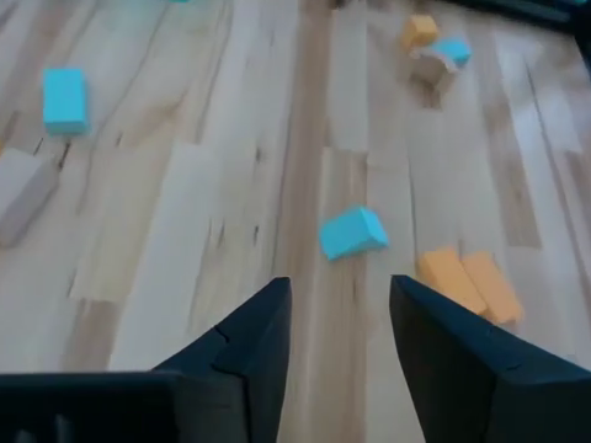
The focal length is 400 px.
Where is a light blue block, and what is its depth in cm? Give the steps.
Pixel: (352, 234)
Opposite edges: (321, 239), (380, 224)
Span in pixels = √((380 − 321)² + (239 − 224)²) = 61 px
Physical span ≈ 5.1 cm
Depth = focal length × physical span / span in pixels = 400 × 5.1 / 61 = 33.4 cm
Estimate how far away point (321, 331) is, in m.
0.298
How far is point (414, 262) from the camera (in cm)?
34.3
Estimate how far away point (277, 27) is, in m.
0.450
